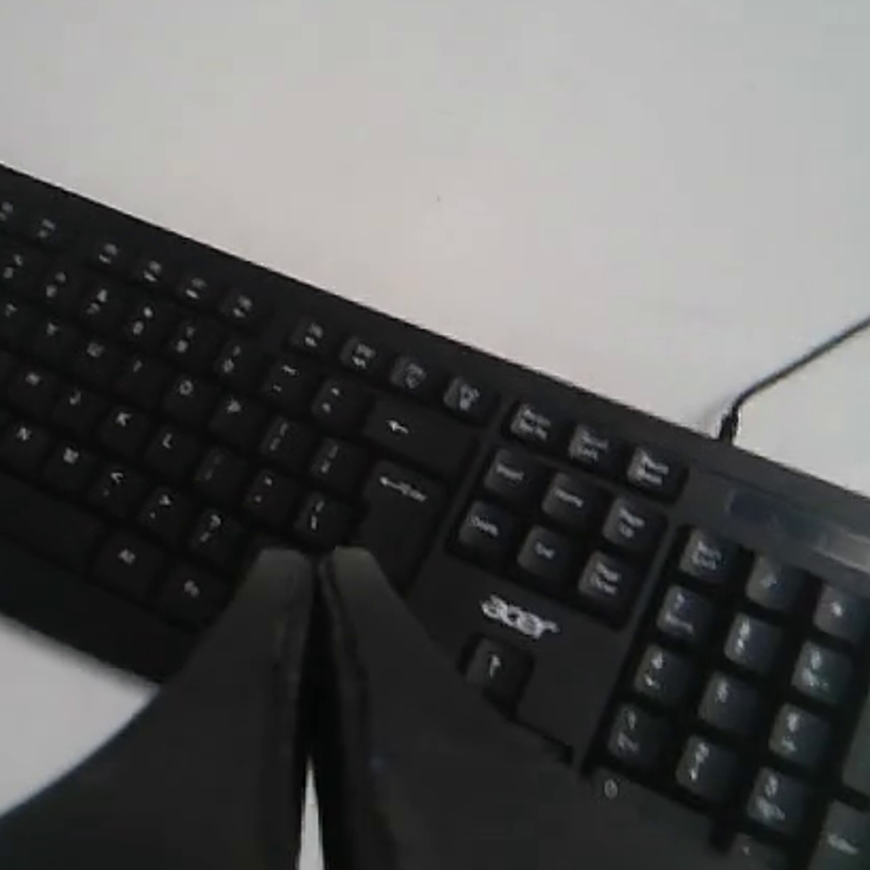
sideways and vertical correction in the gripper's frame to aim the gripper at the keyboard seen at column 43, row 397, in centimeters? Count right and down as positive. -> [-8.9, 5.7]
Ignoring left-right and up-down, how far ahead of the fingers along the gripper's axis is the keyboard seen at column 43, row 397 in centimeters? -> 24.3
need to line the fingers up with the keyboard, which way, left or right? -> left
